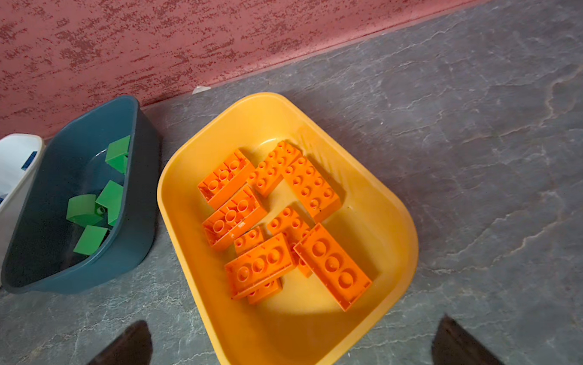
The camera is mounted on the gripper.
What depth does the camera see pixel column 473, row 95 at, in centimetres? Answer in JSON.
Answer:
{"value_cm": 30.2}
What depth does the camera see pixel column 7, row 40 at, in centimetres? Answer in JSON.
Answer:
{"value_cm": 42.7}
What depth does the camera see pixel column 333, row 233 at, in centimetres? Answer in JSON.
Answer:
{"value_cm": 28.1}
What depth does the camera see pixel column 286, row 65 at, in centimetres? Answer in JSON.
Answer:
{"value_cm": 42.7}
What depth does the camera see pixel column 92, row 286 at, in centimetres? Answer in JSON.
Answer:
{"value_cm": 33.7}
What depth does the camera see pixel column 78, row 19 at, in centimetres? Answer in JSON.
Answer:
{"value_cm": 40.2}
